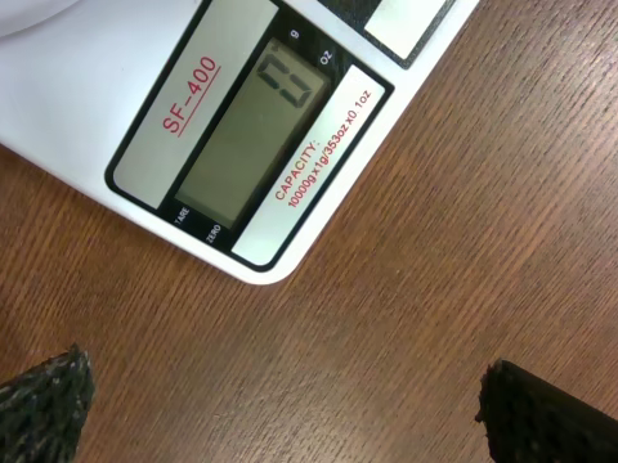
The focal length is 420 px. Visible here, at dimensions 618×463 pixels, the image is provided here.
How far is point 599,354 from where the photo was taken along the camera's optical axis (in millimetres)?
163

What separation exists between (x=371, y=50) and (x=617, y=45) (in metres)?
0.09

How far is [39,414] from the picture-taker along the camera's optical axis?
0.241 feet

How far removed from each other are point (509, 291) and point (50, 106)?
0.522ft

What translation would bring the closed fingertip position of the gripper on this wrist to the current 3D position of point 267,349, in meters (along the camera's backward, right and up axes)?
(-0.058, -0.011, -0.009)

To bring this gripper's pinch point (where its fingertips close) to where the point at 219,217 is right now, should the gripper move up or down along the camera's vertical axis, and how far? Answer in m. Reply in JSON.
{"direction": "up", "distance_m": 0.038}

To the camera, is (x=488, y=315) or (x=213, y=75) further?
(x=488, y=315)

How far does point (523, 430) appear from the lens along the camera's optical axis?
0.278 feet

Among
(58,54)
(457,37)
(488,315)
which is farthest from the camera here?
(488,315)

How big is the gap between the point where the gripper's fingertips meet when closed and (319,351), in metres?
0.06

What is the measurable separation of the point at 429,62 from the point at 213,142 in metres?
0.07

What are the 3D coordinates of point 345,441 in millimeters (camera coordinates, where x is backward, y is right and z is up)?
(-164, 14, -83)

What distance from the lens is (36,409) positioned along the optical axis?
73mm

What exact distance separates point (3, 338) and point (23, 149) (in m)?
0.08

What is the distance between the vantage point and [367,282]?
150 millimetres

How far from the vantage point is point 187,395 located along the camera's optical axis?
15.5 centimetres

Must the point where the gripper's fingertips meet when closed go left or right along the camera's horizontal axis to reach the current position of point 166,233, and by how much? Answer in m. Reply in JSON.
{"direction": "left", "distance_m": 0.038}

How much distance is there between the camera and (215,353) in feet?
0.50

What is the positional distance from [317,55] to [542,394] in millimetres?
96

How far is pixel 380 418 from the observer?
0.535ft

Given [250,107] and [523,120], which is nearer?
[250,107]

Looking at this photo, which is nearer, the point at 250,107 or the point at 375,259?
the point at 250,107

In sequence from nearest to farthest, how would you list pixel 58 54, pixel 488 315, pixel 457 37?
pixel 58 54, pixel 457 37, pixel 488 315

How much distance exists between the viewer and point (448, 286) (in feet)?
0.50

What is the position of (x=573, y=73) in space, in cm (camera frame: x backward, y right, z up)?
(-13.9, 8.7, 5.2)

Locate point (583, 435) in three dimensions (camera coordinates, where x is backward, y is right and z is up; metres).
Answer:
(-0.069, 0.045, -0.033)

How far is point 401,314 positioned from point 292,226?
0.06 m
